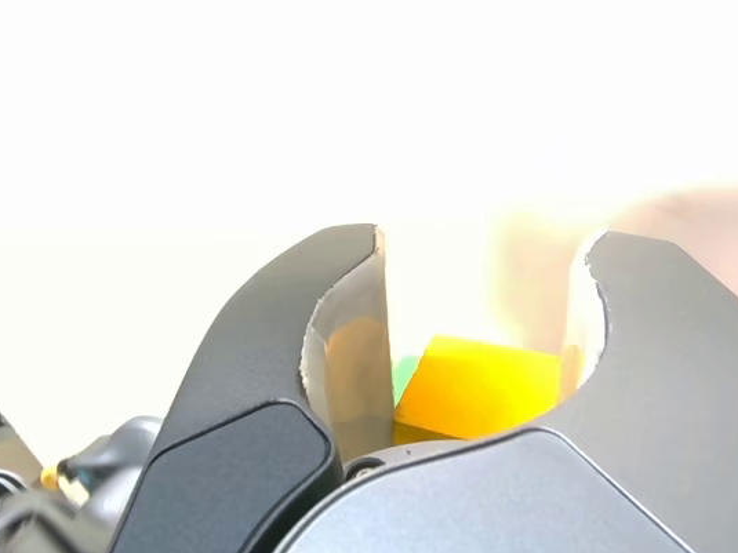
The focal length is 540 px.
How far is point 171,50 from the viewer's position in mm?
220

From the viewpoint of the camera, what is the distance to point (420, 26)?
0.177 m

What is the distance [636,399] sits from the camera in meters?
0.063

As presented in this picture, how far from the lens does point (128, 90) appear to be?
238mm

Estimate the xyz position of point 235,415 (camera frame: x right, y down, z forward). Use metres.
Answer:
(-0.018, 0.019, 0.072)

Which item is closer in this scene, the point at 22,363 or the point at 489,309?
the point at 489,309

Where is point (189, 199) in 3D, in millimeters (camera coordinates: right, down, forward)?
(-83, -36, 252)

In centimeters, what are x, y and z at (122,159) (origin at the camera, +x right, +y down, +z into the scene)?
(-11.7, -5.5, 25.7)

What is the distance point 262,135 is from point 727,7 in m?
0.162

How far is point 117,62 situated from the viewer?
234 millimetres

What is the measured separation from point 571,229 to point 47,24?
239mm

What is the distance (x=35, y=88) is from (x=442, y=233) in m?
0.208

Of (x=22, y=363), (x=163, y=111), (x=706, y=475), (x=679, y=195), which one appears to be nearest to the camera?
(x=706, y=475)

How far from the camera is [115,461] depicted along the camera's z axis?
33.7cm

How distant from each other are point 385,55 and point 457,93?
0.028 m

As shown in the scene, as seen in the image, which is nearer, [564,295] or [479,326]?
[564,295]

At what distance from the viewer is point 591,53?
0.527 ft

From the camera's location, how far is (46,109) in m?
0.263

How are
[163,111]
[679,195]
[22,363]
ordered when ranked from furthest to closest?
[22,363] > [163,111] > [679,195]

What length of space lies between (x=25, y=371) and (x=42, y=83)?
0.725 feet

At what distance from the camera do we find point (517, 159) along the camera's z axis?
7.21 inches

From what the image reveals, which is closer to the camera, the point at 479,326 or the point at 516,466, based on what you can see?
the point at 516,466
